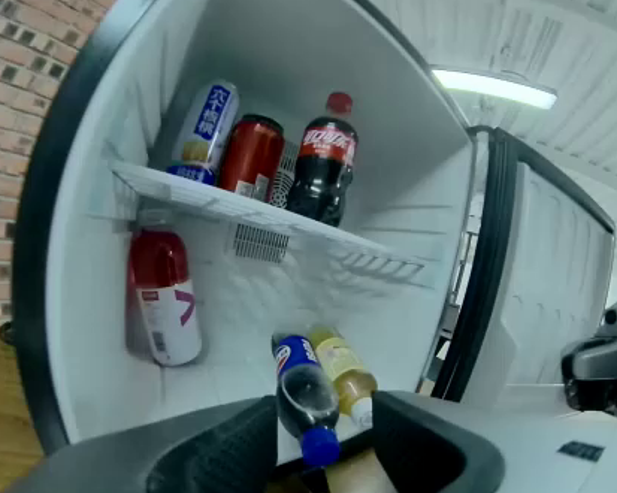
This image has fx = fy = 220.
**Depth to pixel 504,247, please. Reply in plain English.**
I'd estimate 24.5 centimeters.

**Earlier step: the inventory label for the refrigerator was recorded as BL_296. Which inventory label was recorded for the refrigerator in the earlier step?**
BL_296

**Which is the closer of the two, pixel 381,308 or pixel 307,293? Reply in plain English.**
Pixel 381,308 is closest.

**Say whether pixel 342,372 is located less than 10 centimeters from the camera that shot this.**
no

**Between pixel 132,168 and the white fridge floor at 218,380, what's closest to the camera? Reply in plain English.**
Pretty sure it's pixel 132,168.

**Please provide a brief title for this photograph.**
Gripper reaching into an open refrigerator

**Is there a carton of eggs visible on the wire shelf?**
No

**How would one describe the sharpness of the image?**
Somewhat soft and slightly blurry

